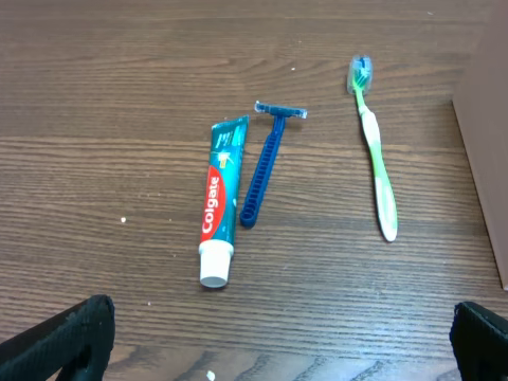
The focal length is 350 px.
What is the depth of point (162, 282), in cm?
21.0
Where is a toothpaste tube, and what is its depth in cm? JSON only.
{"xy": [229, 131], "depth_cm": 26.8}
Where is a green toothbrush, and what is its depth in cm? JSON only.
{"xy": [359, 85], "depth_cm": 31.1}
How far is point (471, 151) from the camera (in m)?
0.265
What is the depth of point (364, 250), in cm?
22.3
